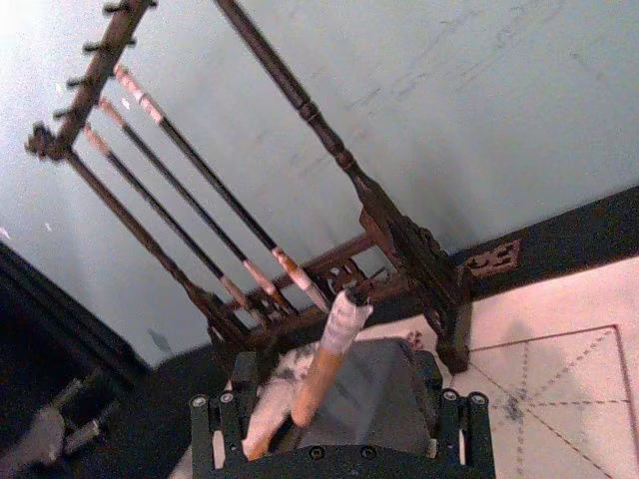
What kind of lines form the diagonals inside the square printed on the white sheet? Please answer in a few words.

Dashed lines

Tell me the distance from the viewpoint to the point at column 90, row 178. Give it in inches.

15.7 in

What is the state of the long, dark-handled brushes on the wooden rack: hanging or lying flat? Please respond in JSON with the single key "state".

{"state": "hanging"}

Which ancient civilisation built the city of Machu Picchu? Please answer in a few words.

The Inca civilisation

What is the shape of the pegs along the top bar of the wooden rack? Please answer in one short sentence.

The pegs are short and knob-like, projecting from the bar.

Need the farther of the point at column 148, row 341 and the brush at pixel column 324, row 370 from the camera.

the point at column 148, row 341

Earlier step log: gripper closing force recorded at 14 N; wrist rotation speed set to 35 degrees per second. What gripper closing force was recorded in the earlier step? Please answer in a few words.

14 N

